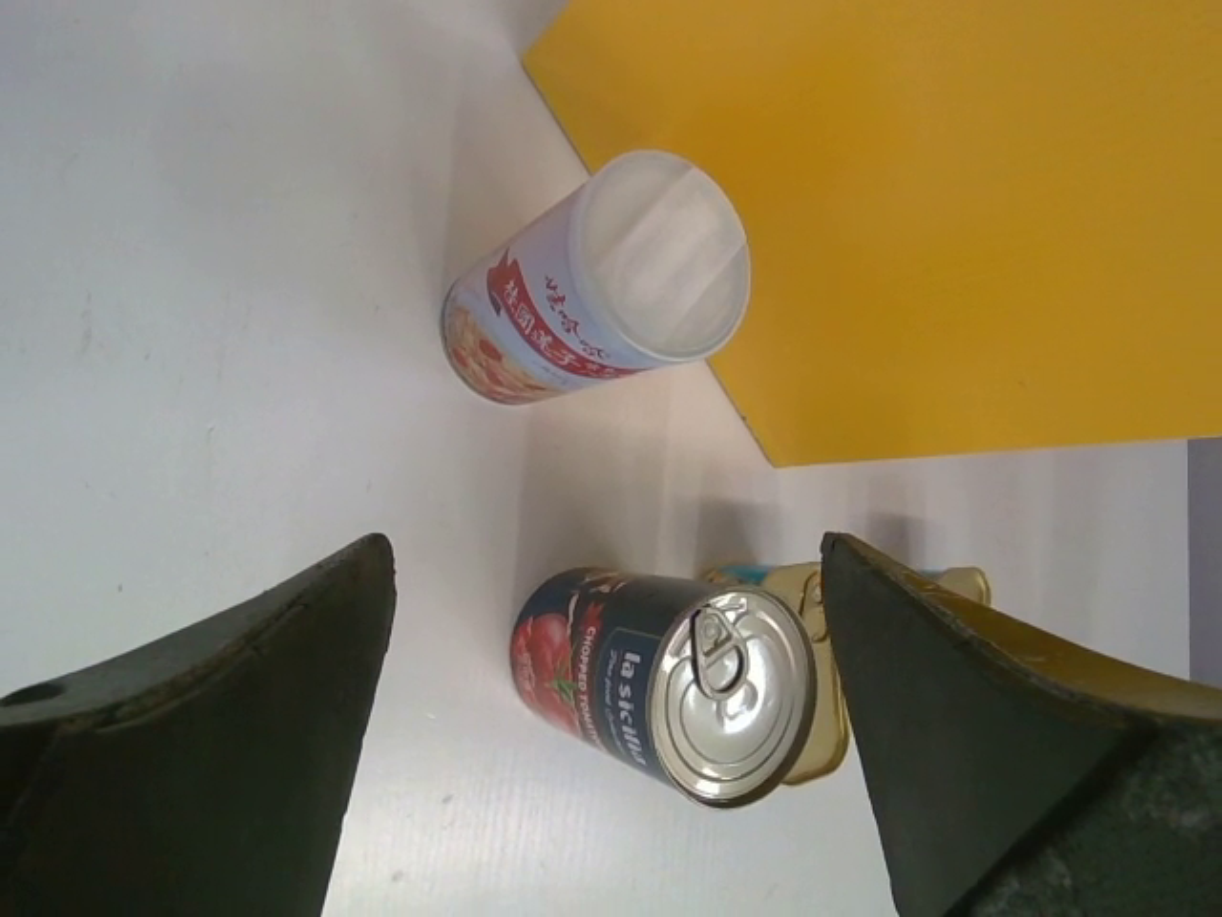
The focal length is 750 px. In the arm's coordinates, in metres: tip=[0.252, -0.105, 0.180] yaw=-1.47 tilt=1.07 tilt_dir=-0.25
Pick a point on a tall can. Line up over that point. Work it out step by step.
Tall can: pixel (680, 677)
Going straight down, the gripper lands at: (378, 542)
Offset right in the image ≈ 0.072 m
Offset up in the image ≈ -0.043 m
Image right, in the arm's axes = (cos(yaw), sin(yaw)) = (cos(-1.47), sin(-1.47)) = (0.101, -0.995)
Image up, in the arm's axes = (-sin(yaw), cos(yaw)) = (0.995, 0.101)
Move = offset right * image right + offset up * image up = 0.072 * (0.101, -0.995) + (-0.043) * (0.995, 0.101) = (-0.036, -0.076) m
New position = tip + move = (0.252, -0.105) + (-0.036, -0.076) = (0.216, -0.181) m
Length of the move = sqrt((-0.036)^2 + (-0.076)^2) = 0.084 m
Lined up before the move (within 0.02 m)? 0.084 >= 0.02, so no
